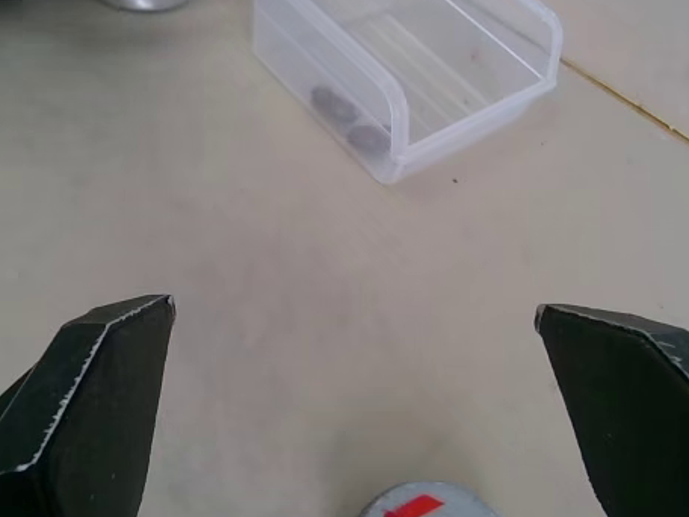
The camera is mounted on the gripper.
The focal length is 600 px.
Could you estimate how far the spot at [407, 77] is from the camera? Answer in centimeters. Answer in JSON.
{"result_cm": 27.2}
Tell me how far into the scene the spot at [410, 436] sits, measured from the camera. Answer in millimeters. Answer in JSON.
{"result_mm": 177}
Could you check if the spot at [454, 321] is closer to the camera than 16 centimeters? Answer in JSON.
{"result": false}
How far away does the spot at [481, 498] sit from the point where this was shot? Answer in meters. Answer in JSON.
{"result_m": 0.171}
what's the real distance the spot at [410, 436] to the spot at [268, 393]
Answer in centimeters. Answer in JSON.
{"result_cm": 4.4}
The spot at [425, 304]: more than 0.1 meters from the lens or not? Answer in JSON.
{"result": true}
